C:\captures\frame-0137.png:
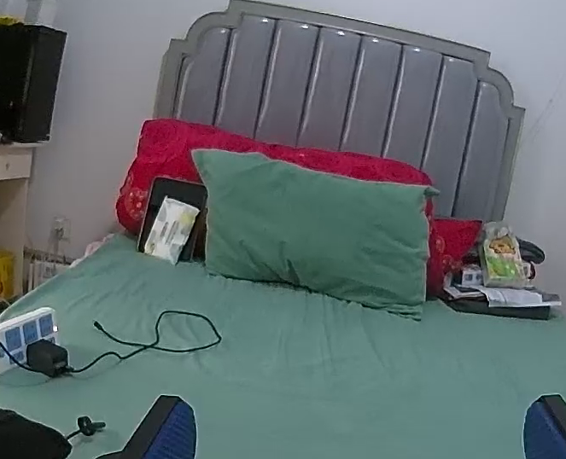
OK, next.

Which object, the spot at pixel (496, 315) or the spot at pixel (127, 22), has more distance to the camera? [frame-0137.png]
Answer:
The spot at pixel (127, 22).
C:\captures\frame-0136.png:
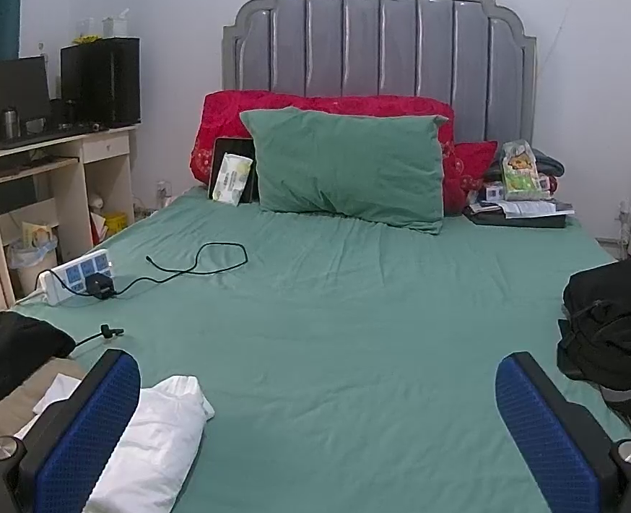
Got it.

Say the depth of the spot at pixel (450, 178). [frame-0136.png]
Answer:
140 cm.
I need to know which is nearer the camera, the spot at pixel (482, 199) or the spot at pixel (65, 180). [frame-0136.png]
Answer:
The spot at pixel (482, 199).
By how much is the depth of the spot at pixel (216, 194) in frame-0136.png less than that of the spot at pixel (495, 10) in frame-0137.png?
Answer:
38 cm.
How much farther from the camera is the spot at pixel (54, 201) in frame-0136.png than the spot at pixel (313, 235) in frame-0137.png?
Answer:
48 cm.
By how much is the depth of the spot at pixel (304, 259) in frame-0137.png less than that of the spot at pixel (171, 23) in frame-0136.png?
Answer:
53 cm.
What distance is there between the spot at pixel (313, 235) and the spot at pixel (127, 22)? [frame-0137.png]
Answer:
126 cm.
